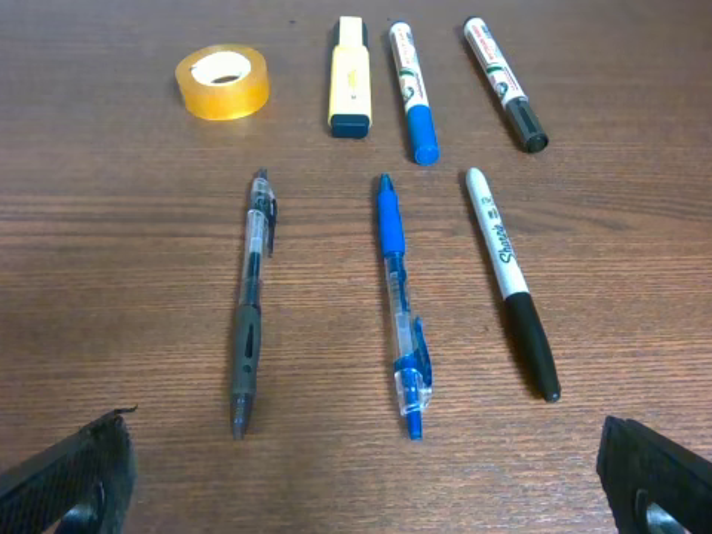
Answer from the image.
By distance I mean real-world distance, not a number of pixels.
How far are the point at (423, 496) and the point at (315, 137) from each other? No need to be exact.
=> Roughly 8 inches
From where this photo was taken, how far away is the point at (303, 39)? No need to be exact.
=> Roughly 14 inches
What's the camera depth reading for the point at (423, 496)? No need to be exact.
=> Roughly 7 inches
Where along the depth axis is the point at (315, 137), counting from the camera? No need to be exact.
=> Roughly 12 inches
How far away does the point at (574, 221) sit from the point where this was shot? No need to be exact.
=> Roughly 10 inches
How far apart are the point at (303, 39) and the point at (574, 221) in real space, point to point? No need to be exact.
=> Roughly 9 inches
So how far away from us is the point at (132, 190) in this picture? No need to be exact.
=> Roughly 11 inches
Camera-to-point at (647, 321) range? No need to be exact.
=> Roughly 9 inches
